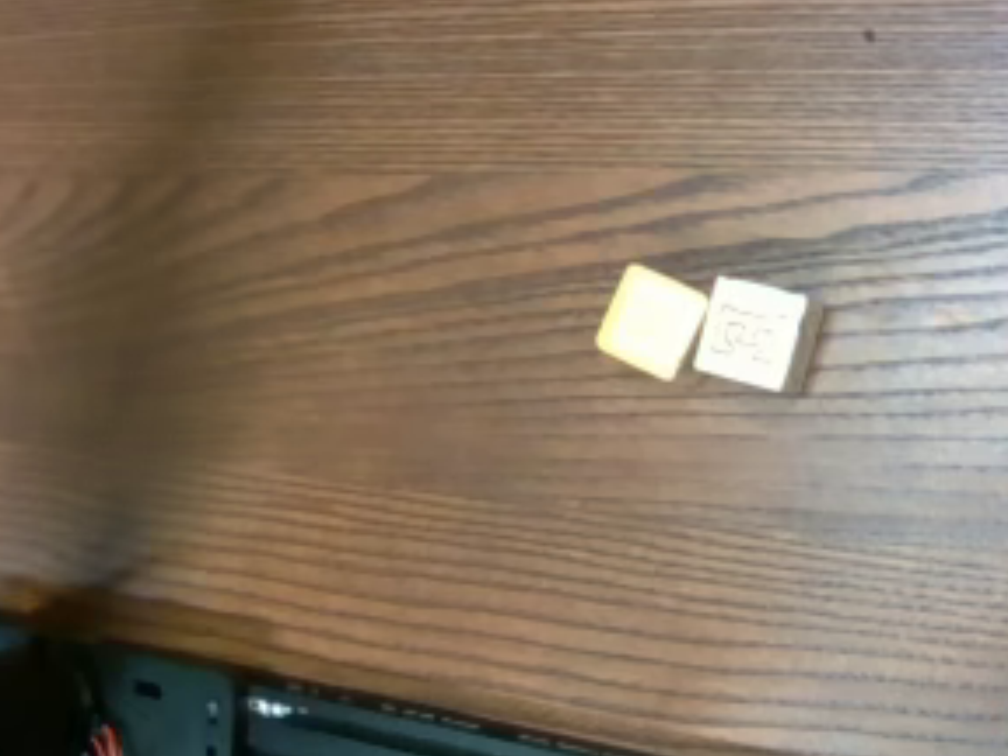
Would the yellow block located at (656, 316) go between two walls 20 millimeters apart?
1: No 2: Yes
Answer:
1: No
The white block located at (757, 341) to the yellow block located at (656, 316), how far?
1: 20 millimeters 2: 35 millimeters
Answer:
2: 35 millimeters
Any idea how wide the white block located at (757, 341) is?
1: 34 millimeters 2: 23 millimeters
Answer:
1: 34 millimeters
